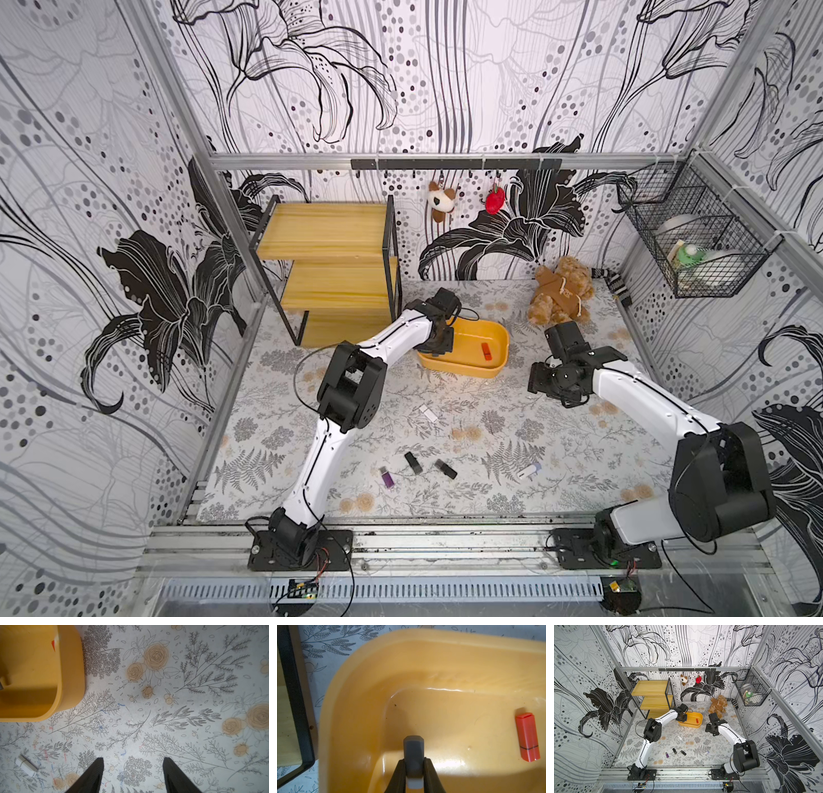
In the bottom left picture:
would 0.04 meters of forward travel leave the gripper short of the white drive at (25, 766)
yep

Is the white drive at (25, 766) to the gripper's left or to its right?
left

